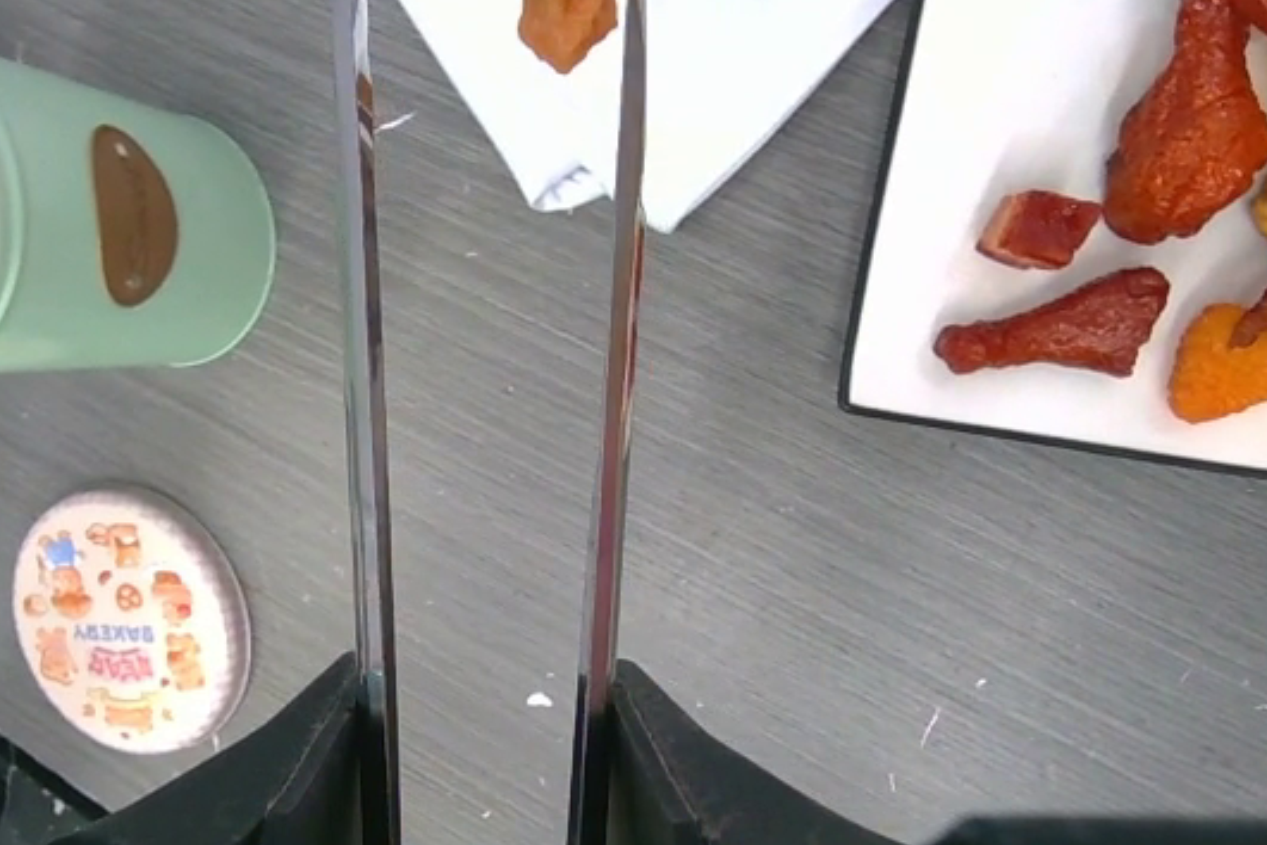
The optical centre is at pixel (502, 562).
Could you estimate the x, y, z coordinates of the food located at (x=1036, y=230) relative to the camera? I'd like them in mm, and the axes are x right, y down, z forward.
(154, -96, 268)
